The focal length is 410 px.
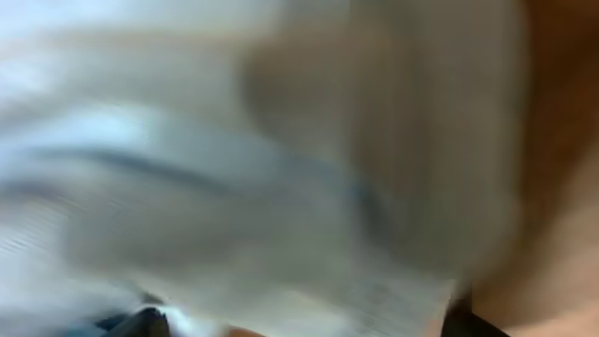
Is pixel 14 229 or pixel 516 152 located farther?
pixel 14 229

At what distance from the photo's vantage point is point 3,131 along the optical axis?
3.53 inches

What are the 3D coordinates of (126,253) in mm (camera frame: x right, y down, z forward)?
(-41, 20, 97)

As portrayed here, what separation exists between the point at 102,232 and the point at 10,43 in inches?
1.70

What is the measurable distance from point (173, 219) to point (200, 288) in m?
0.02

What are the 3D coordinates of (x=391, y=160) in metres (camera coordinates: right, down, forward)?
(0.018, -0.002, 0.078)

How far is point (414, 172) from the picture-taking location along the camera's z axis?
0.257 feet

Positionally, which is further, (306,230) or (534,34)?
(306,230)

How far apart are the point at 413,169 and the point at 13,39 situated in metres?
0.08

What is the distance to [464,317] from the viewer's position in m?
0.09

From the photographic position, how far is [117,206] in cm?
9.2

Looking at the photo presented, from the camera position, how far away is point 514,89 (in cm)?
6.9

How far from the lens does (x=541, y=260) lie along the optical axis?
0.263 feet

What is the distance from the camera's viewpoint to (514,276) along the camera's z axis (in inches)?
3.26

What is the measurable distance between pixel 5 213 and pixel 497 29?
10.9cm

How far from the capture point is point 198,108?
80mm

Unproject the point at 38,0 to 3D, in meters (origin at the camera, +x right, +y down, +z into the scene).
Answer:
(-0.050, -0.032, 0.080)

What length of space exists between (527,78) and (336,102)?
3.3cm

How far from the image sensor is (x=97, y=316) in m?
0.11

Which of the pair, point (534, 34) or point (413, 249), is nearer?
point (534, 34)
